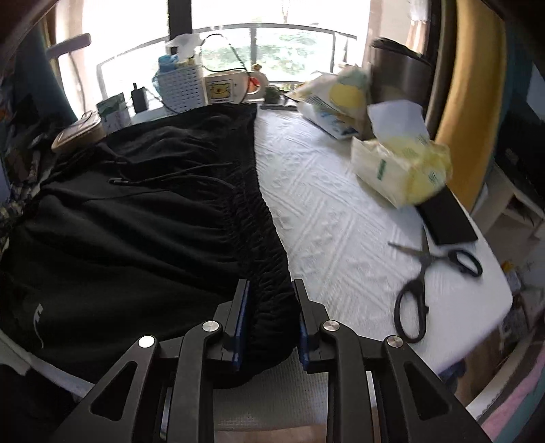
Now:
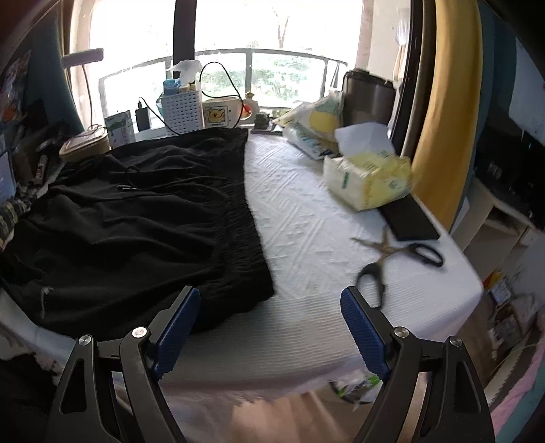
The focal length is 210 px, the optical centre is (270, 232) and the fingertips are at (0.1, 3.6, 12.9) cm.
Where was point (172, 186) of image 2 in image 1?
[169, 178]
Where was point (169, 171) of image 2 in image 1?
[167, 159]
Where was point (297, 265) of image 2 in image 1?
[328, 284]
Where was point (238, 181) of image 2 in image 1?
[246, 164]
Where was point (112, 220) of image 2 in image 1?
[106, 225]
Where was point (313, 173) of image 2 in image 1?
[336, 156]
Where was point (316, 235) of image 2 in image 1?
[348, 240]
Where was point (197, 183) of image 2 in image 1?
[200, 175]
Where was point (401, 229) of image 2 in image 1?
[441, 232]
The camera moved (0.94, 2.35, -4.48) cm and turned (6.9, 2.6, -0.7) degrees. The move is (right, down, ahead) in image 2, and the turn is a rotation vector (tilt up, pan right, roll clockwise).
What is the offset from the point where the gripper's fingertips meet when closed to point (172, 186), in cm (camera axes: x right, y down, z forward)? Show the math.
Same point in image 1: (169, 178)
Lens distortion: large, but it mostly cancels out here
Corrected for the turn = (169, 178) rotated by (-6.9, -2.6, 0.7) degrees = (160, 202)
Disparity in y = 202 - 186 = 16 px
Pixels from centre = 202 - 232 = -30 px
Depth = (focal length * move down - pixels from centre * move ahead) / disparity = (210 * 2.35 - (-30) * (-4.48)) / 16 = (493.5 - 134.4) / 16 = 359.1 / 16 = 22.4 cm
Right of the camera: about -11.6 cm
Down from the camera: about -5.5 cm
From the fingertips = (right, down, depth) - fingertips = (-11.6, -5.5, 22.4) - (0.1, 3.6, 12.9) = (-11.7, -9.1, 9.5) cm
Between the fingers? no
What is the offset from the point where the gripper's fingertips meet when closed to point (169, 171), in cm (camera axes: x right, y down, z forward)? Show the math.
Same point in image 1: (167, 159)
Lens distortion: too large to triangulate
Depth by eye: about 25.3 cm
Right of the camera: about -13.7 cm
Down from the camera: about -8.2 cm
From the fingertips = (right, down, depth) - fingertips = (-13.7, -8.2, 25.3) - (0.1, 3.6, 12.9) = (-13.8, -11.8, 12.4) cm
Between the fingers? no
